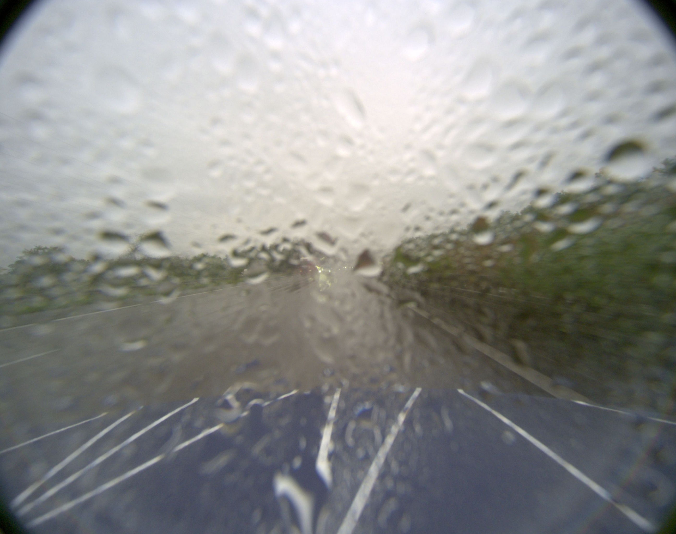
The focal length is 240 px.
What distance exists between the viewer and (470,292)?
31.0 feet

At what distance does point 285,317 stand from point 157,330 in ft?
11.7

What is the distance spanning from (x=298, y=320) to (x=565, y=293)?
20.3ft

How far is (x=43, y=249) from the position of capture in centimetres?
4281

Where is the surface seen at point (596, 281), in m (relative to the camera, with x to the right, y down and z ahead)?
(3.27, 0.15, 3.02)

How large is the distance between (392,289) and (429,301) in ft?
16.9

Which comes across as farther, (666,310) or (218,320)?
(218,320)

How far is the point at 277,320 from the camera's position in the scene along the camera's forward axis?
7.48 metres

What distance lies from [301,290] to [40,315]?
1227 centimetres

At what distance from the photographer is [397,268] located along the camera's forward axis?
523 inches

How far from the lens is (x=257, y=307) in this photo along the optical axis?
10214 mm

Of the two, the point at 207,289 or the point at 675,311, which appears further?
the point at 207,289

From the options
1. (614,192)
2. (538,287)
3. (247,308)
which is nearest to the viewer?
(538,287)

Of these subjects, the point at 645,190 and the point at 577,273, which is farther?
the point at 645,190

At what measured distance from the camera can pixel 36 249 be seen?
138ft

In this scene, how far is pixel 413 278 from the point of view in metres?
10.8

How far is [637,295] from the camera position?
2.68 meters

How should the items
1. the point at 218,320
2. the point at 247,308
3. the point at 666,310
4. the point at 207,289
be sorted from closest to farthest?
the point at 666,310
the point at 218,320
the point at 247,308
the point at 207,289

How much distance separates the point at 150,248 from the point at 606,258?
159 ft

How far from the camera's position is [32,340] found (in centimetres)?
616

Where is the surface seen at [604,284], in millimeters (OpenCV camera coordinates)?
(3395, 191, 3035)

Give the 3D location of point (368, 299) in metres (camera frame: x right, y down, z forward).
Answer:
(1.11, 1.13, 8.96)

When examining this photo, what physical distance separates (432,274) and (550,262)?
5652 mm
